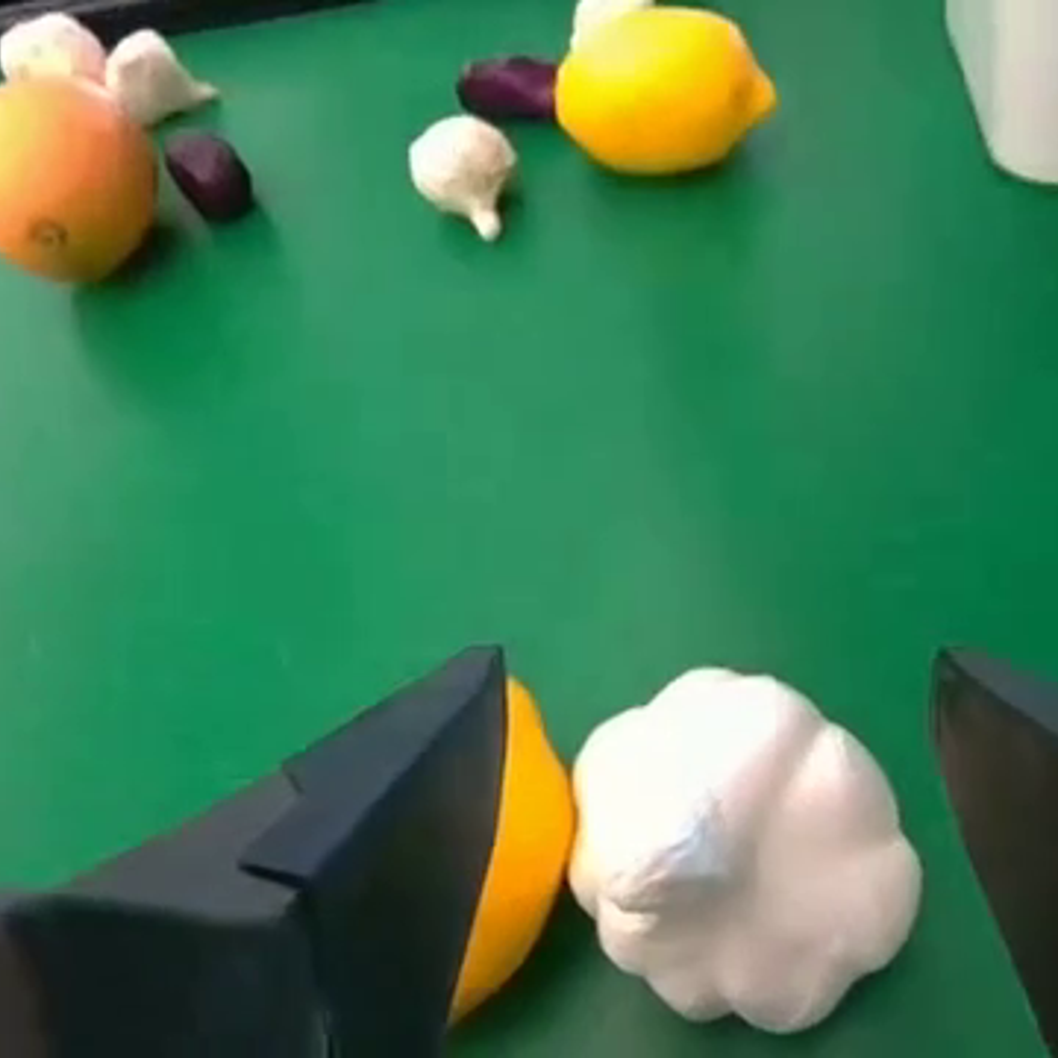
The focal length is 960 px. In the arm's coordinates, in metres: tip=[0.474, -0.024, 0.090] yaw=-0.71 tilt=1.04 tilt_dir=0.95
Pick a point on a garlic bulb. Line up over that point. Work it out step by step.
Garlic bulb: pixel (745, 841)
Spot straight below the gripper: (754, 845)
Error right in the image: about -0.001 m
Error up in the image: about 0.000 m
Image right, in the arm's axes = (cos(yaw), sin(yaw)) = (cos(-0.71), sin(-0.71)) = (0.758, -0.652)
Image up, in the arm's axes = (-sin(yaw), cos(yaw)) = (0.652, 0.758)
Move = error right * image right + error up * image up = -0.001 * (0.758, -0.652) + 0.000 * (0.652, 0.758) = (-0.001, 0.001) m
Target = tip + move = (0.474, -0.024) + (-0.001, 0.001) = (0.473, -0.023) m
Distance to move = sqrt((-0.001)^2 + 0.001^2) = 0.001 m
Lined up before moving (within 0.02 m)? 0.001 < 0.02, so yes
